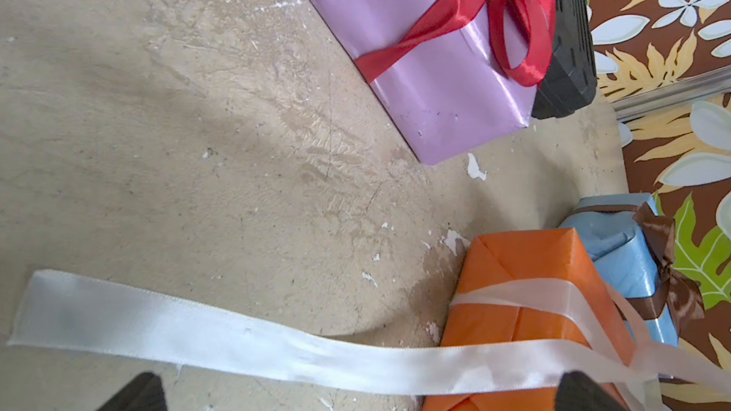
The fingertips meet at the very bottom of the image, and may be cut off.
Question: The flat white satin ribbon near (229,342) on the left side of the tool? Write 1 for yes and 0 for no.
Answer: 1

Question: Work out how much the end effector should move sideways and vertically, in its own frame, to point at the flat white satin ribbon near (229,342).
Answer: 6 cm left, 4 cm down

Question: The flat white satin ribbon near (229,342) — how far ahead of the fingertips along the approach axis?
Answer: Roughly 5 cm

